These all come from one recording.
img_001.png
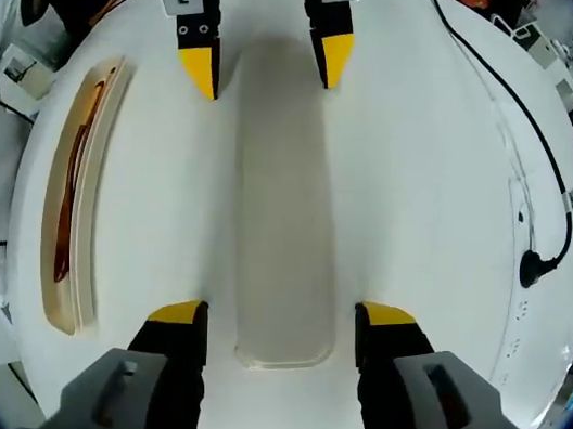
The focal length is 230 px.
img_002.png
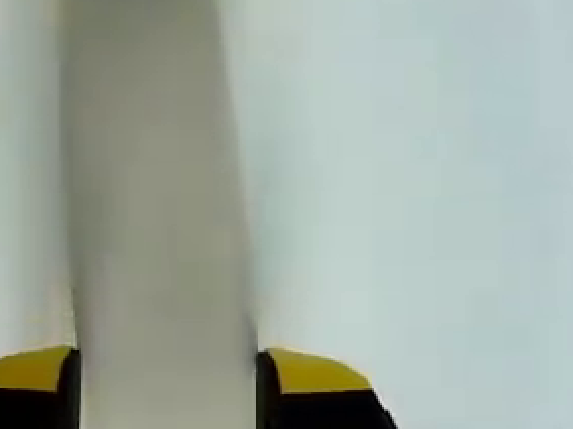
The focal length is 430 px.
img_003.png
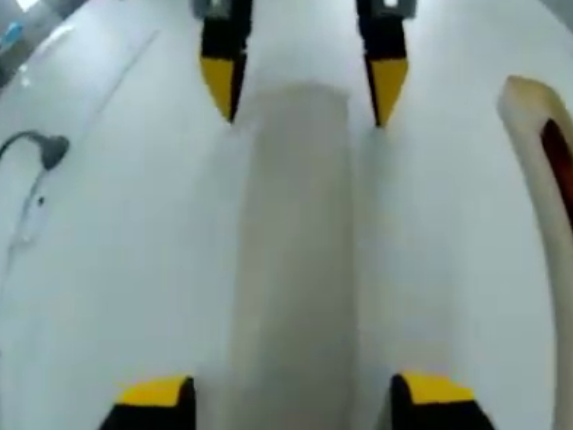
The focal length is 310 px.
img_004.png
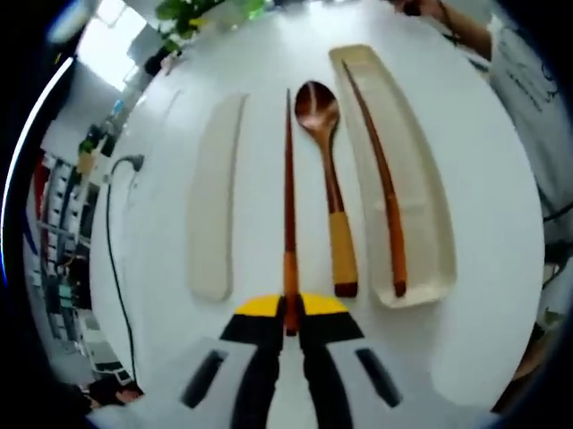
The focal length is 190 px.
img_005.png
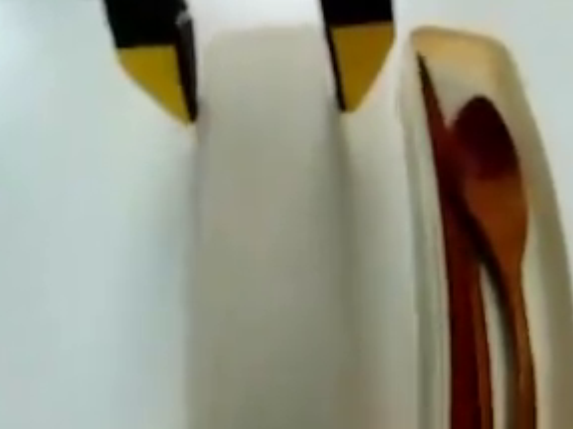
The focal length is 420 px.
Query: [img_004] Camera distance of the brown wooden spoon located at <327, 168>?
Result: 0.129 metres, roughly.
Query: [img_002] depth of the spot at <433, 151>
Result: The depth is 0.169 metres.
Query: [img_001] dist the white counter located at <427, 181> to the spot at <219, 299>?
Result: 0.156 metres
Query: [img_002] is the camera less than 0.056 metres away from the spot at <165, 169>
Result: No
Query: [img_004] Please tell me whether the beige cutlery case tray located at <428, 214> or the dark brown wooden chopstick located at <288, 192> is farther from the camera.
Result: The dark brown wooden chopstick is more distant.
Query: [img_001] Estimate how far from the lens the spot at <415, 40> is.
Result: 0.166 metres or so.
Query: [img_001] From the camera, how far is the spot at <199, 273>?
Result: 0.125 metres.
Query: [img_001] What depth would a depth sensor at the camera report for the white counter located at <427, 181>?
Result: Around 0.137 metres.
